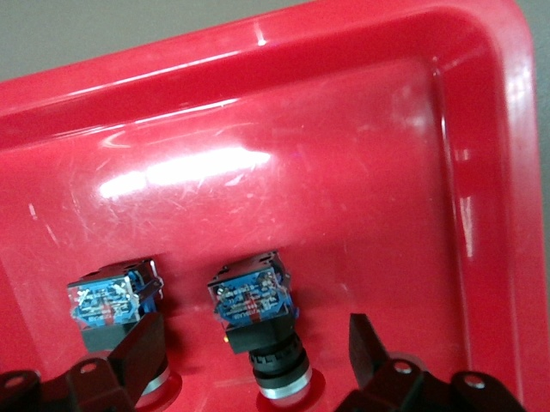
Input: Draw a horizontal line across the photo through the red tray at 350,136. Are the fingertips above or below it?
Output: below
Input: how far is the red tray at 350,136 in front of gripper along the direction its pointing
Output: about 0.8 cm
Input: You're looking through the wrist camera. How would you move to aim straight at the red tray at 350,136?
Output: right by 4.6 cm, up by 9.8 cm
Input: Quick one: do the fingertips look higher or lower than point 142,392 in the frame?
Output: higher
